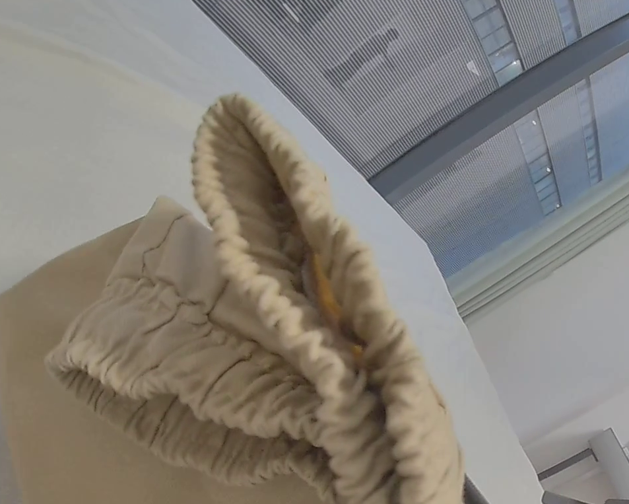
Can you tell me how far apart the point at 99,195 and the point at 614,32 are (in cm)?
182.7

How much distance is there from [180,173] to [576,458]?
2580 millimetres

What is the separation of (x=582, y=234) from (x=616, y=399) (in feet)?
3.826

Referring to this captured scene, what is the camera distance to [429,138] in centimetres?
137.9

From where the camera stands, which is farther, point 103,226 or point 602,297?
point 602,297

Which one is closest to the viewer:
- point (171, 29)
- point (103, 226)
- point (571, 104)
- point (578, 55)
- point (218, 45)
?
point (103, 226)

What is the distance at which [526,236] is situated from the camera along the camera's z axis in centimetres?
159.1

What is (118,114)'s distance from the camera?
1.095 feet

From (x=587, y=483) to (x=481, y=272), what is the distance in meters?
1.683

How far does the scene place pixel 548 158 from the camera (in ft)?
4.650

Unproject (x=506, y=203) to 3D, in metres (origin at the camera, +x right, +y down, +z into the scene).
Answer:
(0.972, -0.271, 1.581)

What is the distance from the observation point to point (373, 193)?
125.8cm

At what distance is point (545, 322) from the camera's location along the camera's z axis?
175.7 centimetres

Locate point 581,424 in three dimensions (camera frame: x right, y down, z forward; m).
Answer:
(1.713, 1.134, 1.624)

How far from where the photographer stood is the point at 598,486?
4.633 ft

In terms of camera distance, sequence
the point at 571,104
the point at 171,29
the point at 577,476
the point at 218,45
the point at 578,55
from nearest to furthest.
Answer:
the point at 171,29
the point at 218,45
the point at 578,55
the point at 571,104
the point at 577,476

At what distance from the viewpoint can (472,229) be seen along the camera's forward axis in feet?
5.468

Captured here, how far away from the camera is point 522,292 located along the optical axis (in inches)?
73.72

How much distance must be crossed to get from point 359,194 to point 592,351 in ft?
5.889

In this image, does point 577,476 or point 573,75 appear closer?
point 573,75

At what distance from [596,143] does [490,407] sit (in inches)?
60.39

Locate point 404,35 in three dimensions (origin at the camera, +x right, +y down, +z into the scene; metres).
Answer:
(0.281, -0.777, 1.091)

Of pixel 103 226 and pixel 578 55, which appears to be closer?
pixel 103 226
